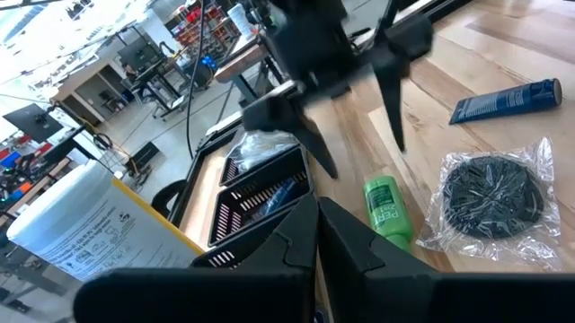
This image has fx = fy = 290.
How far from the camera would you say the surface at (444, 144) is, in mm? Roughly is fine. Spell it out.
three hundred forty-eight millimetres
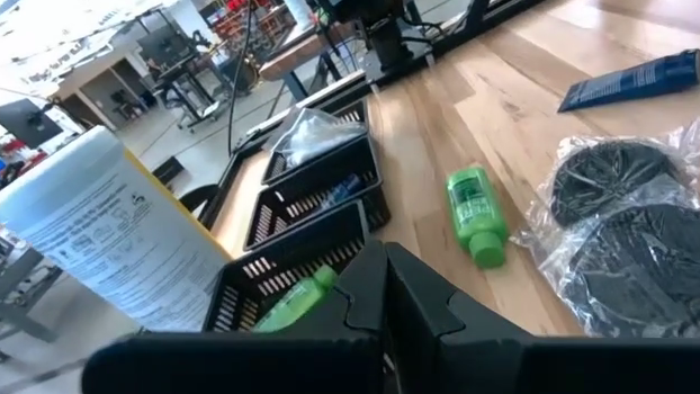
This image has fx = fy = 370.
How far from the camera would you say the surface at (93, 15) is, in mm? Roughly is fine. Spell it out.
four thousand four hundred eighty-eight millimetres
